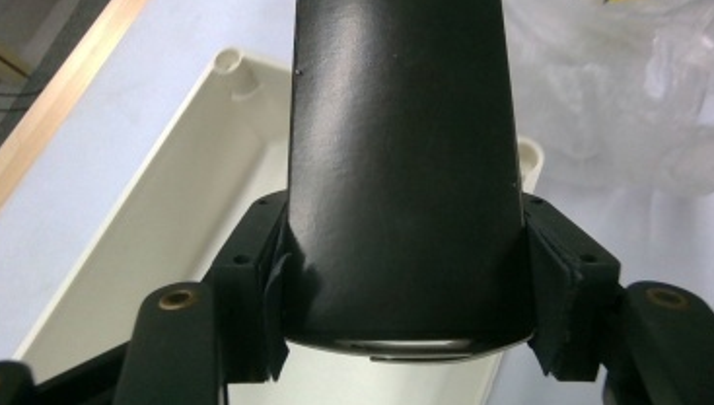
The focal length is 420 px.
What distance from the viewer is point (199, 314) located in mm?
66

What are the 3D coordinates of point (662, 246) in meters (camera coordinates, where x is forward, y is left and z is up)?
(0.256, -0.186, -0.027)

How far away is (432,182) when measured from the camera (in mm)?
90

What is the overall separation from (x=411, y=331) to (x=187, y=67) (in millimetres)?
341

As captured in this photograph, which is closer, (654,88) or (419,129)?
(419,129)

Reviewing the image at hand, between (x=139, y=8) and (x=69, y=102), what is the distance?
10.7 cm

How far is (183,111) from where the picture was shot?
0.239 m

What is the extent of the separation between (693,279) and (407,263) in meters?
0.250

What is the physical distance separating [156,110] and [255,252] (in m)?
0.315

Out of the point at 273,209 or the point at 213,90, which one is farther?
the point at 213,90

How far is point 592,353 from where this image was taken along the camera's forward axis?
2.93 inches

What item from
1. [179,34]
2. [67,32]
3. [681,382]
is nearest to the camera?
[681,382]

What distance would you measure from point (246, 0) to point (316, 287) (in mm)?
355

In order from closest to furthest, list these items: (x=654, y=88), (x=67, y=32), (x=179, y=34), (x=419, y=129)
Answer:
(x=419, y=129) → (x=654, y=88) → (x=179, y=34) → (x=67, y=32)

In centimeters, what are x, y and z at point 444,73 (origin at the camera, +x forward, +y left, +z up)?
(9.7, -2.0, 3.0)

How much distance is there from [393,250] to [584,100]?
26.9 centimetres

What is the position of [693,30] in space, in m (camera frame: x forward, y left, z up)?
(0.298, -0.241, 0.123)

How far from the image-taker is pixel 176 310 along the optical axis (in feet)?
0.218

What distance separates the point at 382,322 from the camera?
8.2 cm

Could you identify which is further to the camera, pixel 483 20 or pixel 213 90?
pixel 213 90

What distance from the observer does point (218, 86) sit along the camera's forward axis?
0.254 metres

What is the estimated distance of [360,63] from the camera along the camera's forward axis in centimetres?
10.0

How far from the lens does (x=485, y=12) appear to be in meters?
0.103
